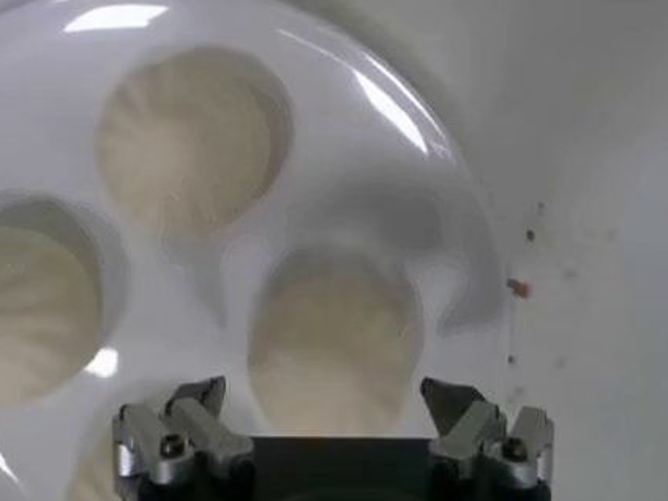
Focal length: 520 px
- How far away from the viewer does pixel (11,263) sit?
(A) 44.8 centimetres
(B) 22.9 centimetres
- B
- What's the distance to pixel (472,128) from the camera position?
(A) 15.1 centimetres
(B) 27.6 centimetres
(C) 8.2 centimetres
- B
- How far from the camera would you say pixel (207,174) is?
(A) 46.5 centimetres
(B) 24.7 centimetres
(C) 87.8 centimetres
- B
- Tell me the distance between the camera and pixel (403,2).
(A) 5.0 centimetres
(B) 15.4 centimetres
(C) 8.8 centimetres
(D) 27.0 centimetres
- D
